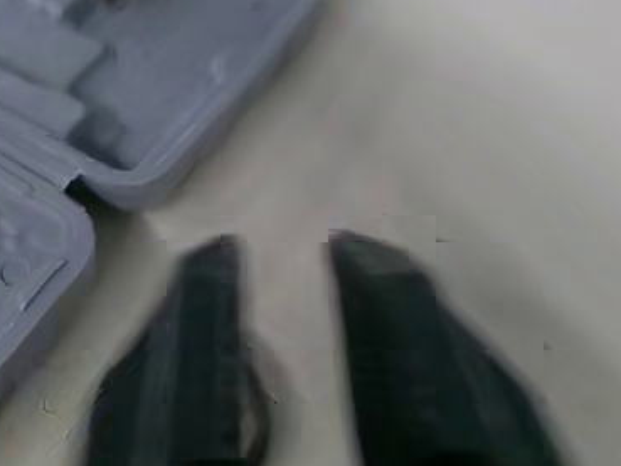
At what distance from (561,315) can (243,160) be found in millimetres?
95

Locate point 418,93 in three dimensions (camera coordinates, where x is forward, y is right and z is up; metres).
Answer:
(0.214, 0.033, 0.044)

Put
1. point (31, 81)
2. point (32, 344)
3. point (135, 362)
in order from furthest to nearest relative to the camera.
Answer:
point (31, 81)
point (32, 344)
point (135, 362)

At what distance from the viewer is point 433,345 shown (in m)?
0.07

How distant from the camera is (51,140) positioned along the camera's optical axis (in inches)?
6.58

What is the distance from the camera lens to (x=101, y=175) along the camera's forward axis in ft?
0.54

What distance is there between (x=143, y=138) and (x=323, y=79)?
6.3 cm

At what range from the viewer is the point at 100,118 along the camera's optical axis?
0.619 feet

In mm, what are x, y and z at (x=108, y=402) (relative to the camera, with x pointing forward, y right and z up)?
(69, -21, -18)

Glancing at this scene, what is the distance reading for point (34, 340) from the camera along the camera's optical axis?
0.15 meters

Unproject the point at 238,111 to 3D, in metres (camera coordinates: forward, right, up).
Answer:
(0.196, -0.022, 0.036)

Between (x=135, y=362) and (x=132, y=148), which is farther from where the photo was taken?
(x=132, y=148)

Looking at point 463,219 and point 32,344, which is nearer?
point 32,344

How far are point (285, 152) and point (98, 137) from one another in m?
0.06

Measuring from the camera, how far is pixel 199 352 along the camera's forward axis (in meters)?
0.07

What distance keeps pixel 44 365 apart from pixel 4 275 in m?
0.03

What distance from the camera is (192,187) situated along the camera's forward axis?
0.623 ft

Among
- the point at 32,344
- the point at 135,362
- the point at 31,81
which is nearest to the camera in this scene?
the point at 135,362

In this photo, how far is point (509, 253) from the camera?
18.8cm

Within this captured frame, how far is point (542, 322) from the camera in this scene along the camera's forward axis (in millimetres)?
179

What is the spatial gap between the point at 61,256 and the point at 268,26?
0.333 feet

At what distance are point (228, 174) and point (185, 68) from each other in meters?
0.04
